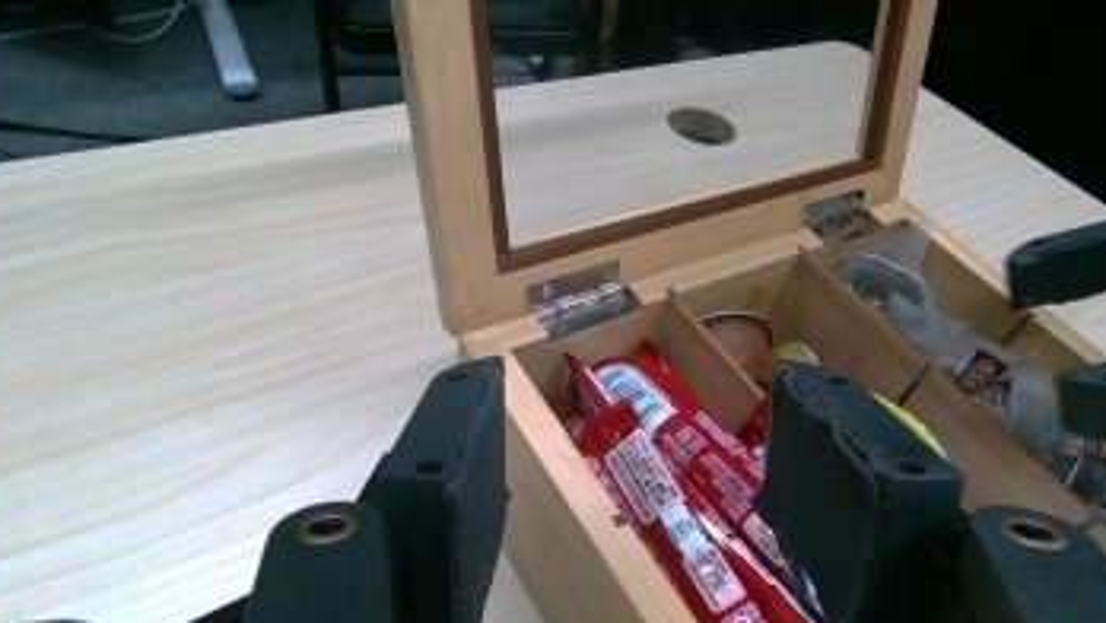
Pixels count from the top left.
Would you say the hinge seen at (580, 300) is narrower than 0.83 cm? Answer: no
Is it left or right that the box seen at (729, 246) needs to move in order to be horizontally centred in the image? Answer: left
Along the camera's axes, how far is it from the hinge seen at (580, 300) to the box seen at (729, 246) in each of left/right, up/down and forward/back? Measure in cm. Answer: right 5.9 / up 2.5 / forward 3.0
